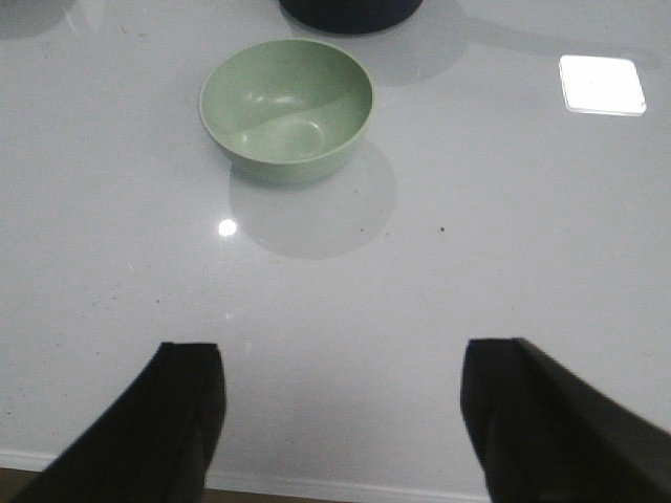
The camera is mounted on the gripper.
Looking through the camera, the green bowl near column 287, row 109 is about 47.1cm away.
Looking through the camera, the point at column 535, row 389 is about 9.1cm away.
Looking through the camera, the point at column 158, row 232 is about 40.1cm away.
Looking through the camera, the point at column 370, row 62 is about 50.8cm away.
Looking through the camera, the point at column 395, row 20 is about 52.0cm away.
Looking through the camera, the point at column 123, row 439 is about 8.0cm away.
